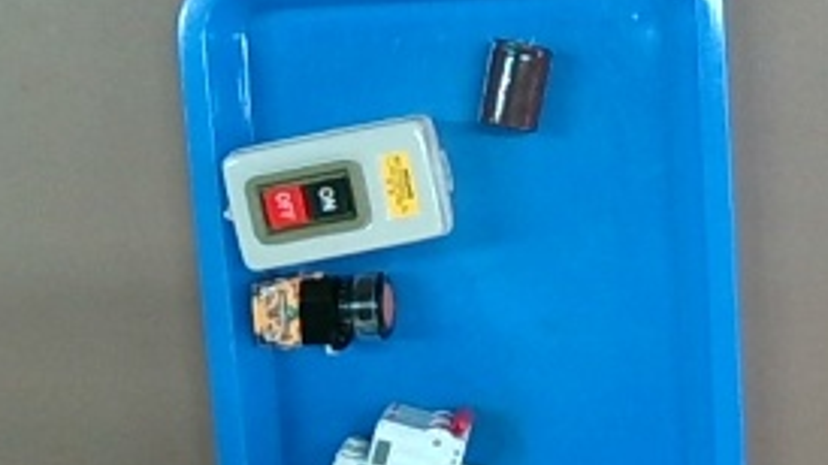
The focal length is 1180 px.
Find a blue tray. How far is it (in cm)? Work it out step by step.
Location: (575, 315)
Edge pixels: (205, 290), (733, 261)
Apparent size = sqrt((733 - 205)^2 + (290 - 261)^2) = 529 px
Actual size ≈ 26.1 cm
Distance from the camera = focal length * actual size / apparent size = 1180 * 26.1 / 529 = 58.2 cm
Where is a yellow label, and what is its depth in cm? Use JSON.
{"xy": [394, 164], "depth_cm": 54.7}
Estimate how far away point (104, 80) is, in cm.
59.4
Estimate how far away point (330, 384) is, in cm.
61.1
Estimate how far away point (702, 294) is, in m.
0.58
